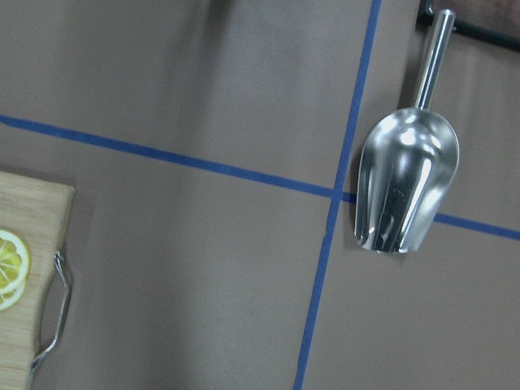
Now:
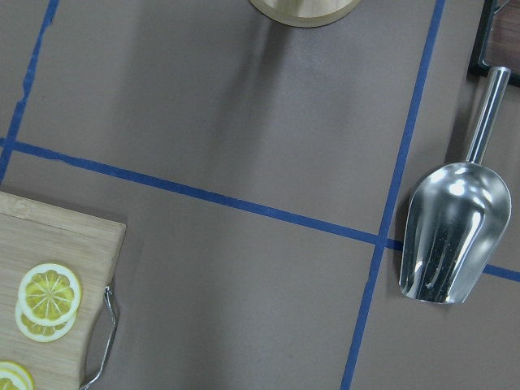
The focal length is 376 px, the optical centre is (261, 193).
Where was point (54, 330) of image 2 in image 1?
[3, 299]
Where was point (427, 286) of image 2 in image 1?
[383, 237]
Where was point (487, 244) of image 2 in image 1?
[437, 191]
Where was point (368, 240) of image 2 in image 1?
[323, 193]
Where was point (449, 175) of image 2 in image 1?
[400, 125]
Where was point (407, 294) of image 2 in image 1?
[363, 246]
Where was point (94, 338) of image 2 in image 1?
[47, 305]
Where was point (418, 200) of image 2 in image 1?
[369, 150]
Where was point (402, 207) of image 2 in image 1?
[356, 159]
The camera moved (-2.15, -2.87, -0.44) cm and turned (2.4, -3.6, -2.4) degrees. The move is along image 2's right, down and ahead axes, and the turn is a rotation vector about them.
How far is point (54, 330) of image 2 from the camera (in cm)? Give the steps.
Same point in image 1: (3, 299)
Lens distortion: small
Corrected for the turn = (3, 299) rotated by (-2.4, 3.6, 2.4) degrees = (29, 301)
Shift in y = 301 - 330 = -29 px
Pixels from centre = 301 - 193 = 108 px
Depth = (focal length * move down - pixels from centre * move ahead) / shift = (376 * (-2.87) - 108 * (-0.44)) / (-29) = (-1079.12 - (-47.52)) / (-29) = -1031.6 / (-29) = 35.6 cm
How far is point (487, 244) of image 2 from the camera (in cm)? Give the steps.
Same point in image 1: (437, 191)
Lens distortion: small
Corrected for the turn = (437, 191) rotated by (-2.4, 3.6, 2.4) degrees = (467, 215)
Shift in y = 215 - 244 = -29 px
Pixels from centre = 215 - 193 = 22 px
Depth = (focal length * move down - pixels from centre * move ahead) / shift = (376 * (-2.87) - 22 * (-0.44)) / (-29) = (-1079.12 - (-9.68)) / (-29) = -1069.44 / (-29) = 36.9 cm
